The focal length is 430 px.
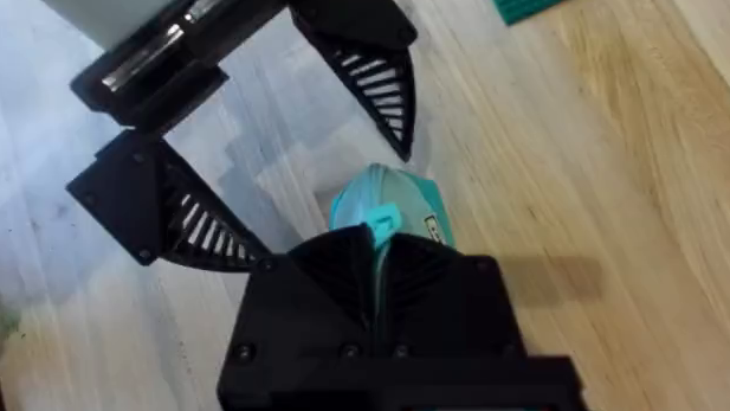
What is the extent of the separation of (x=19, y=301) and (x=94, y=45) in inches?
8.82

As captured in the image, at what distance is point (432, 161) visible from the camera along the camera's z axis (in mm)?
334

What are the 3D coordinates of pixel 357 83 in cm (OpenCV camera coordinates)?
(-0.4, -6.3, 22.3)

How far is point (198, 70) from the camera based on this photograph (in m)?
0.197

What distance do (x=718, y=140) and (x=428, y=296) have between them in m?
0.307

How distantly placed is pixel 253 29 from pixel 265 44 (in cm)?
18.2

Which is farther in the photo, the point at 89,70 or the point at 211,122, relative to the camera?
the point at 211,122

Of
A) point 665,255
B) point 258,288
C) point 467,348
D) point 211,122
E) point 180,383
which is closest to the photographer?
point 467,348

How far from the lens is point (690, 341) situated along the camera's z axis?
296 millimetres

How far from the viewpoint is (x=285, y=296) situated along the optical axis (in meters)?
0.136

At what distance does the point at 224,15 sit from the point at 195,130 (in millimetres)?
195

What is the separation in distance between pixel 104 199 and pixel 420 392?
17.5 cm

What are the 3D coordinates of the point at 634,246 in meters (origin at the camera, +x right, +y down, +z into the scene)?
(0.194, 0.030, 0.309)

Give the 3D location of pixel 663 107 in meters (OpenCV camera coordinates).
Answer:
(0.224, -0.074, 0.320)

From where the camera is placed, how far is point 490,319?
127 millimetres

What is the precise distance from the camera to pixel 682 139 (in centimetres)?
31.6

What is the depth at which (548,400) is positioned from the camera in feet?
0.309

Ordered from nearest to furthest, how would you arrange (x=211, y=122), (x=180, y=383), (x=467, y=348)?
1. (x=467, y=348)
2. (x=180, y=383)
3. (x=211, y=122)

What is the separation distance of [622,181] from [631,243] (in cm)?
4.5

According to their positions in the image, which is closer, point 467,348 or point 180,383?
point 467,348

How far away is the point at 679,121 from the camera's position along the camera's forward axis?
31.8 centimetres

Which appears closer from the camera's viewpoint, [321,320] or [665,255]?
[321,320]

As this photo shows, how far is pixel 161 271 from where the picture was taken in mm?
346
